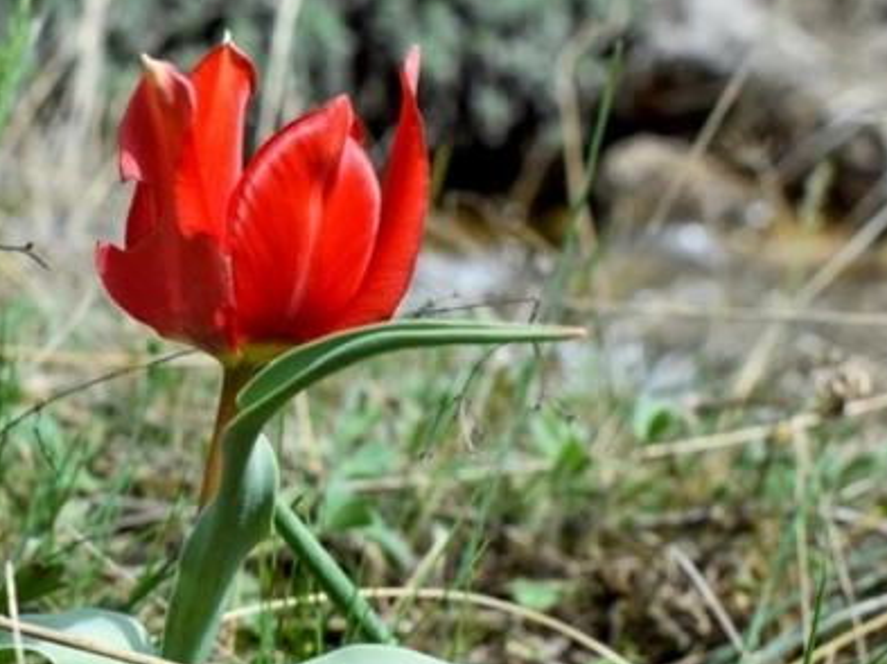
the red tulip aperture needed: 6 centimeters
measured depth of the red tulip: 57 centimeters
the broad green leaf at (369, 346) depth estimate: 53 centimeters
